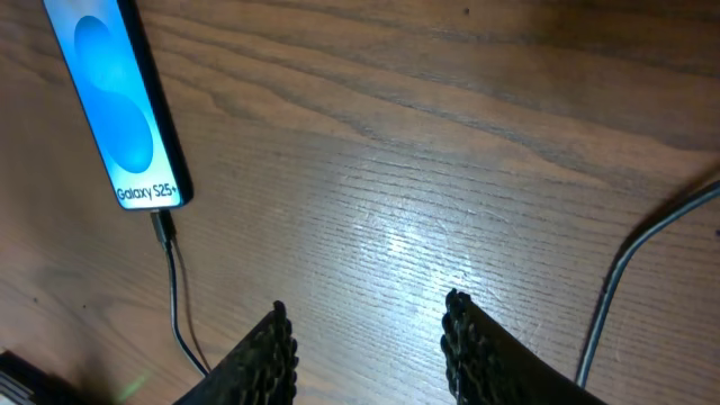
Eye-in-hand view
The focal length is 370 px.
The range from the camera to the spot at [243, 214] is 9.5 inches.
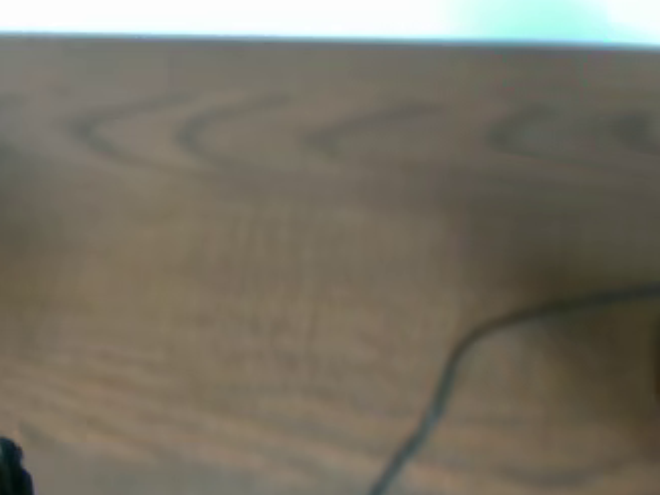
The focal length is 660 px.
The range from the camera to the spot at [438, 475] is 15.1 inches.
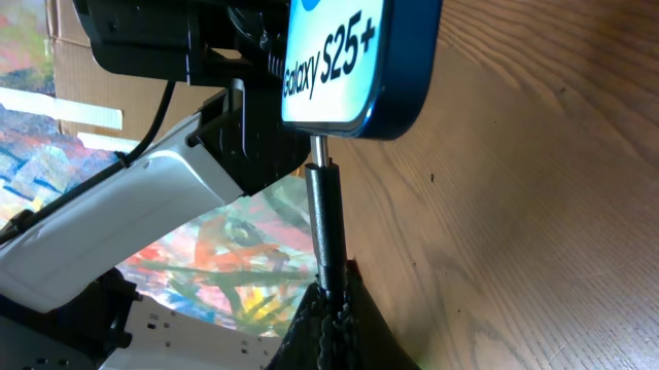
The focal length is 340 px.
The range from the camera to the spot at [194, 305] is 47.9 inches.
